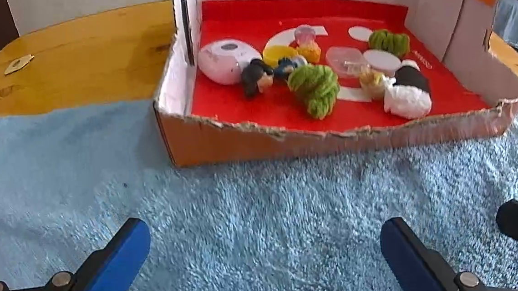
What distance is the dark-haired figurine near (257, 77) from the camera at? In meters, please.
0.189m

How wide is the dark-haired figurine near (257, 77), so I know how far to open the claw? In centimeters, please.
2.4cm

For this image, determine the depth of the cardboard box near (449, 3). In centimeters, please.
23.0cm

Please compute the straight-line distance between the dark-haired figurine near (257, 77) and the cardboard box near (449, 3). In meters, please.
0.237m

